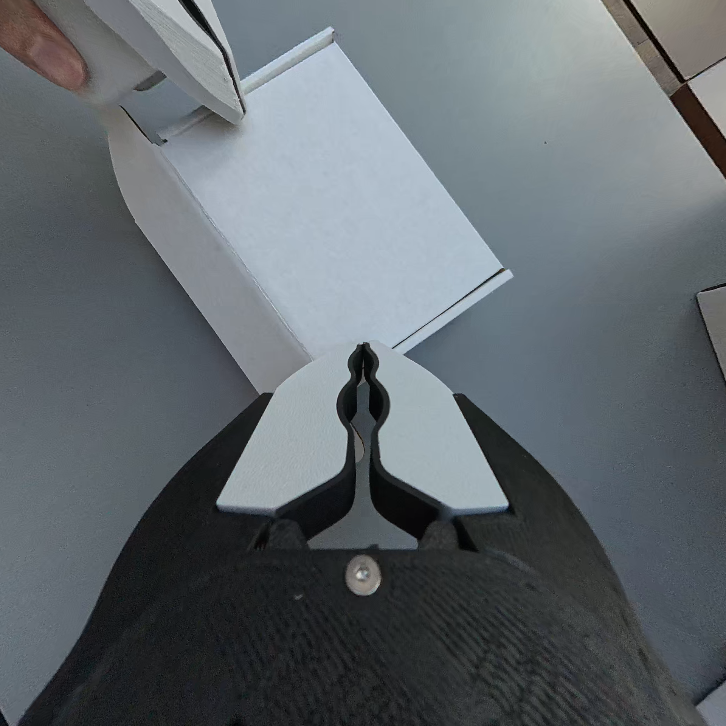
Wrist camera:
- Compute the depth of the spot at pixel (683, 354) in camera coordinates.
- approx. 21.3 centimetres
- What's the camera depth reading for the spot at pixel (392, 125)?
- approx. 15.4 centimetres
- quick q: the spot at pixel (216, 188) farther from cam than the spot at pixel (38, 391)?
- no
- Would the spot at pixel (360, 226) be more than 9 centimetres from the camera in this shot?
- yes
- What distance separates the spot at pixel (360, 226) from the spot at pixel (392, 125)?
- approx. 5.6 centimetres
